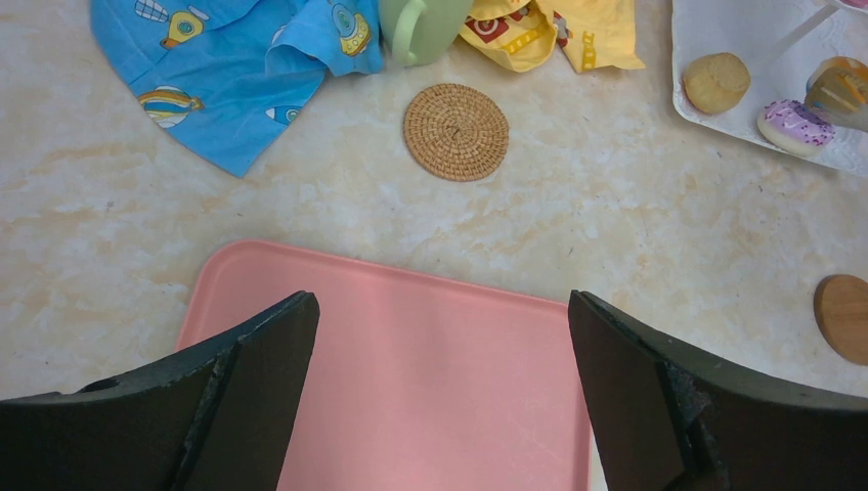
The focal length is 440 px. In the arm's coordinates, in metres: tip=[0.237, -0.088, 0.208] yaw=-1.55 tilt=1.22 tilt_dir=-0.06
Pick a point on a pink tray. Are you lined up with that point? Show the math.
Pink tray: pixel (409, 368)
Where the gripper would land if it went straight down: (386, 356)
Gap right in the picture ~ 0.018 m
Gap up in the picture ~ -0.008 m
Picture right, in the arm's axes = (cos(yaw), sin(yaw)) = (cos(-1.55), sin(-1.55)) = (0.021, -1.000)
Picture up, in the arm's axes = (-sin(yaw), cos(yaw)) = (1.000, 0.021)
Move = gap right * picture right + gap up * picture up = 0.018 * (0.021, -1.000) + (-0.008) * (1.000, 0.021) = (-0.008, -0.018) m
Target = tip + move = (0.237, -0.088) + (-0.008, -0.018) = (0.229, -0.106) m
Distance to move = sqrt((-0.008)**2 + (-0.018)**2) = 0.01970 m
Lined up (within 0.02 m)? 0.01970 < 0.02, so yes
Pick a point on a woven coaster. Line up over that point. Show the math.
Woven coaster: pixel (456, 131)
Where the gripper would land if it went straight down: (386, 356)
Gap right in the picture ~ 0.053 m
Gap up in the picture ~ 0.198 m
Picture right, in the arm's axes = (cos(yaw), sin(yaw)) = (cos(-1.55), sin(-1.55)) = (0.021, -1.000)
Picture up, in the arm's axes = (-sin(yaw), cos(yaw)) = (1.000, 0.021)
Move = gap right * picture right + gap up * picture up = 0.053 * (0.021, -1.000) + 0.198 * (1.000, 0.021) = (0.199, -0.049) m
Target = tip + move = (0.237, -0.088) + (0.199, -0.049) = (0.436, -0.137) m
Distance to move = sqrt(0.199**2 + (-0.049)**2) = 0.205 m
Already lined up (within 0.02 m)? 0.205 >= 0.02, so no
